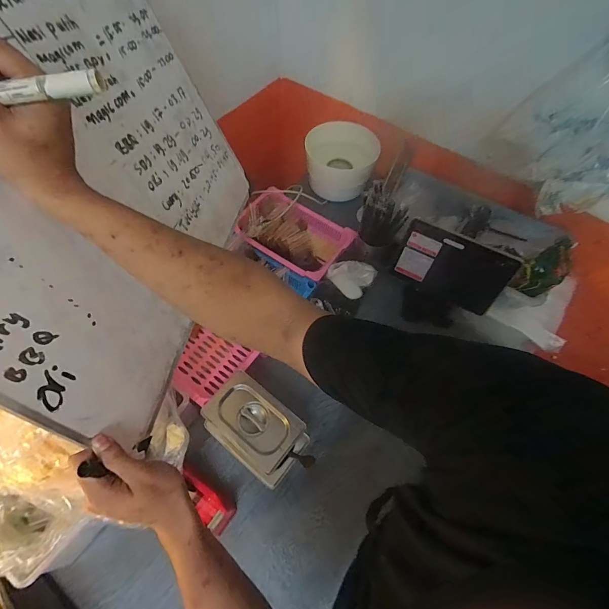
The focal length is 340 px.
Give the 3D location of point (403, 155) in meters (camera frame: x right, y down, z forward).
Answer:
(0.287, -0.434, 0.997)

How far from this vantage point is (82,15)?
41.2 centimetres

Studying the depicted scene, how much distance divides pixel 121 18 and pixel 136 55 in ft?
0.16

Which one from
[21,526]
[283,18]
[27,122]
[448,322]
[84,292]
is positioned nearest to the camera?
[27,122]

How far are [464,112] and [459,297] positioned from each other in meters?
0.57

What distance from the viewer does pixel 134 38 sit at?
488 millimetres

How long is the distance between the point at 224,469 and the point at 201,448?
2.49 inches

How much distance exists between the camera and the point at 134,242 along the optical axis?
0.32 meters

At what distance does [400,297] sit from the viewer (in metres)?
0.89

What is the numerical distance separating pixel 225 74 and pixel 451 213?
0.90 metres

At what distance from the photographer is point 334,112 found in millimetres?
1145

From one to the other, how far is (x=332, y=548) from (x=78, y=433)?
20.43 inches

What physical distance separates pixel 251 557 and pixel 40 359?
21.98 inches

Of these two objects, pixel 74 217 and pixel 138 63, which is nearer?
pixel 74 217

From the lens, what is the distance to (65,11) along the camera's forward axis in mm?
391

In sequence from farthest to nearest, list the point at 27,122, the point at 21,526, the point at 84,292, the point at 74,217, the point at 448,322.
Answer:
1. the point at 448,322
2. the point at 21,526
3. the point at 84,292
4. the point at 74,217
5. the point at 27,122

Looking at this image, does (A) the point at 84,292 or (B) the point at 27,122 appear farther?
(A) the point at 84,292

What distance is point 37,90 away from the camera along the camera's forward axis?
24.8cm

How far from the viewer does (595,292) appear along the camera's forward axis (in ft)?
3.14

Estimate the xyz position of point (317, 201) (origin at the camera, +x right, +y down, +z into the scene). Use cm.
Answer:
(4.0, -32.0, 106.3)

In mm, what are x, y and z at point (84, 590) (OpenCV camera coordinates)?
(-389, 505, 605)

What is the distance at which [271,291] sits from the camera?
360 mm
